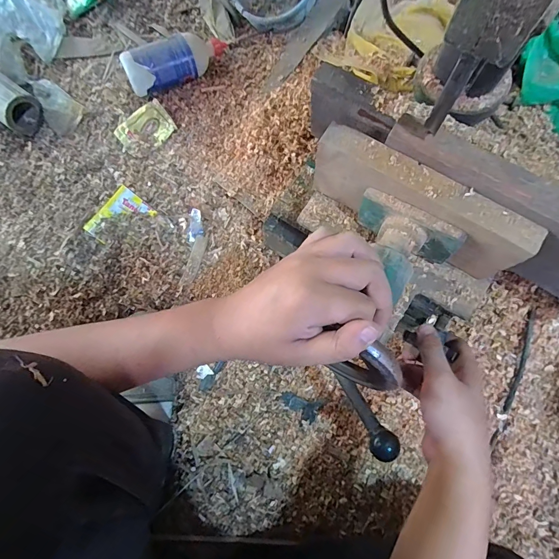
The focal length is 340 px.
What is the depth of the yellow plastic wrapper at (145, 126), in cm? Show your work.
Opposite edges: (123, 150), (169, 115)
Actual size: about 10.6 cm
Size in the image = sqrt((169 - 123)^2 + (150 - 115)^2) = 58 px
Distance from the camera = focal length * actual size / size in the image = 340 * 10.6 / 58 = 62.1 cm
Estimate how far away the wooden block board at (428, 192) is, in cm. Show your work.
Opposite edges: (317, 145), (533, 257)
Actual size: about 24.6 cm
Size in the image = sqrt((533 - 317)^2 + (257 - 145)^2) = 243 px
Distance from the camera = focal length * actual size / size in the image = 340 * 24.6 / 243 = 34.4 cm
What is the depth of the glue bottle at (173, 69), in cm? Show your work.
Opposite edges: (127, 77), (226, 43)
Actual size: about 19.1 cm
Size in the image = sqrt((226 - 127)^2 + (77 - 43)^2) = 105 px
Distance from the camera = focal length * actual size / size in the image = 340 * 19.1 / 105 = 61.8 cm
